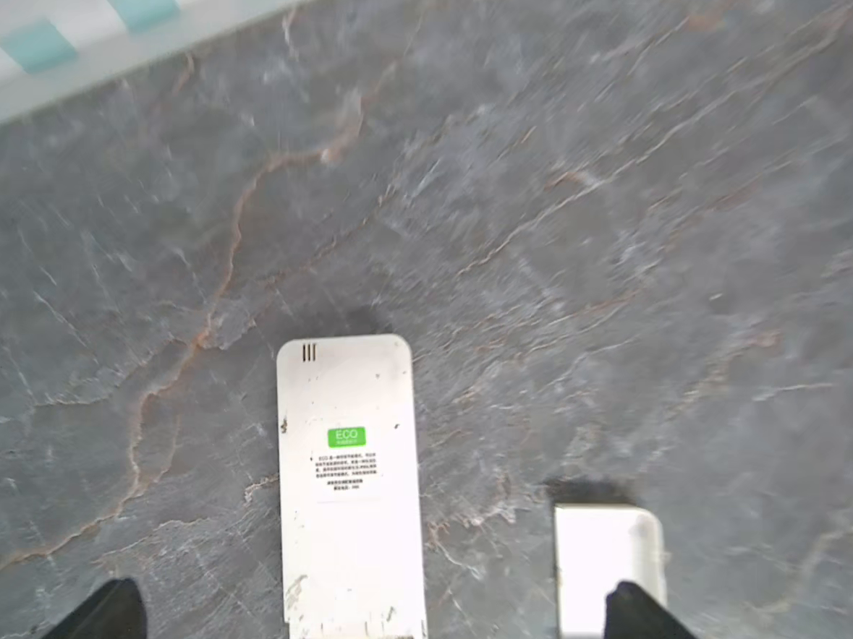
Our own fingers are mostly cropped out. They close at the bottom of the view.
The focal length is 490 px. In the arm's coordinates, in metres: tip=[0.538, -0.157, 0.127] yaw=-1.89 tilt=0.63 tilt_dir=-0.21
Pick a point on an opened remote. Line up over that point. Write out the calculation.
Opened remote: at (351, 518)
Where the gripper would land: (379, 518)
Error right in the picture ≈ -0.011 m
Error up in the picture ≈ -0.001 m
Picture right, in the arm's axes = (cos(yaw), sin(yaw)) = (cos(-1.89), sin(-1.89)) = (-0.314, -0.949)
Picture up, in the arm's axes = (-sin(yaw), cos(yaw)) = (0.949, -0.314)
Move = error right × picture right + error up × picture up = -0.011 × (-0.314, -0.949) + (-0.001) × (0.949, -0.314) = (0.003, 0.011) m
New position = tip + move = (0.538, -0.157) + (0.003, 0.011) = (0.541, -0.146) m
Distance to move = √(0.003² + 0.011²) = 0.011 m
Lined up to begin with (within 0.02 m)? 0.011 < 0.02, so yes
